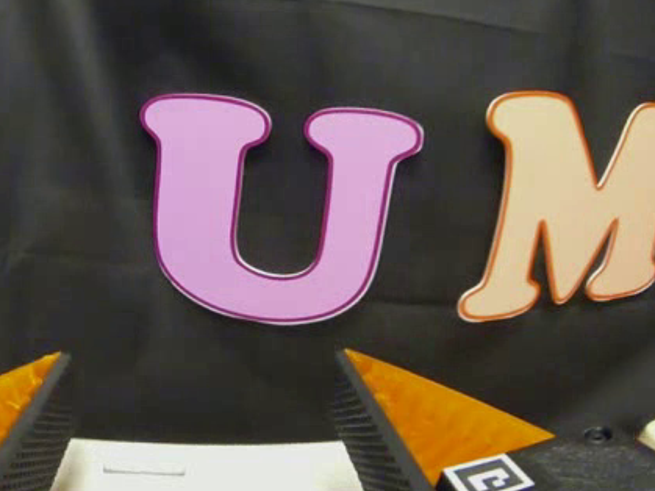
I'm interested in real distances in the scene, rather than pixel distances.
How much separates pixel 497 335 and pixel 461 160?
0.243 meters

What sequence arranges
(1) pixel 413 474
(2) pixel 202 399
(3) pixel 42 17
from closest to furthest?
(1) pixel 413 474 → (3) pixel 42 17 → (2) pixel 202 399

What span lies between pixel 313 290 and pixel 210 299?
4.25 inches

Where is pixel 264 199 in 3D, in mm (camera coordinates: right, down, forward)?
(-64, -53, 507)

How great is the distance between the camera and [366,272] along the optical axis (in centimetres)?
52.6

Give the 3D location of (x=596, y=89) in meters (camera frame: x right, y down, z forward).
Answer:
(0.326, -0.176, 0.502)

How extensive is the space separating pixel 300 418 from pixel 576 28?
59.8cm

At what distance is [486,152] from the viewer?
501mm

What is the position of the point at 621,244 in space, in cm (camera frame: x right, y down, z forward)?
(37.9, 2.4, 56.7)

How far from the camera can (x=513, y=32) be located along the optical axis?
1.546 ft

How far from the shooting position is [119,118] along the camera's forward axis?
1.540 feet

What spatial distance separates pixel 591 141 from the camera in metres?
0.516

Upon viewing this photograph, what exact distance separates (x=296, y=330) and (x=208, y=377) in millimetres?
118

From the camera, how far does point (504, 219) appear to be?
1.693 feet

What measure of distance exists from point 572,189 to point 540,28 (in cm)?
20.3

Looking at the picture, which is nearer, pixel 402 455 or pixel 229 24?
pixel 402 455

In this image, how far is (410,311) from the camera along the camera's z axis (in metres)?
0.547

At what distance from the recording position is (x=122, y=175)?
48.2 cm

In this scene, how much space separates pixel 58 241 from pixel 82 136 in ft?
0.439

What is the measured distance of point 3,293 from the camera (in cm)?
47.9

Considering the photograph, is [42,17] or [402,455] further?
[42,17]

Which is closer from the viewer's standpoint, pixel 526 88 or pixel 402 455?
pixel 402 455

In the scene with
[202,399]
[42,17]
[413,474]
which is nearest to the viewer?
[413,474]
